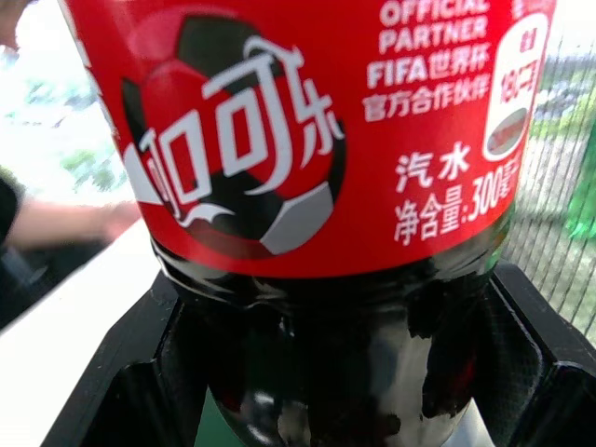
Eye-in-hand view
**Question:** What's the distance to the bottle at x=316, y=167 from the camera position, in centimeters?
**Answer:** 5 cm

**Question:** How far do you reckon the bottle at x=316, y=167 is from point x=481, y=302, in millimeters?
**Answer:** 46 mm

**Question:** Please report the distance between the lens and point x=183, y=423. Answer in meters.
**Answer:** 0.07 m

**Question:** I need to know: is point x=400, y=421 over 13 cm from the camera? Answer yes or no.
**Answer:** no

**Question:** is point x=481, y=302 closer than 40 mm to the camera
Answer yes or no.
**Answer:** no

